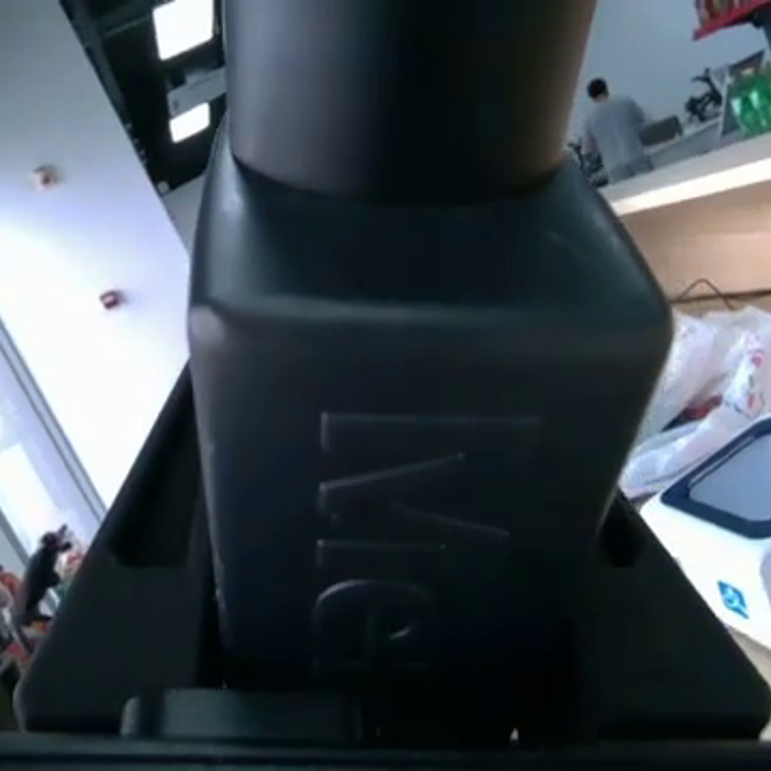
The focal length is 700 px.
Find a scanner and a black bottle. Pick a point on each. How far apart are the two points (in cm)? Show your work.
Scanner: at (378, 592), depth ≈ 6.8 cm
Black bottle: at (429, 311), depth ≈ 5.2 cm
Gap in the image plane ≈ 2.6 cm
Depth gap = 6.8 - 5.2 = 1.6 cm
Total distance = sqrt(gap in the image plane^2 + depth gap^2) = sqrt(2.6^2 + 1.6^2) = 3.1 cm
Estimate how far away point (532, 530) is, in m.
0.063
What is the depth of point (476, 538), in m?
0.063
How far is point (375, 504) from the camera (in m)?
0.061
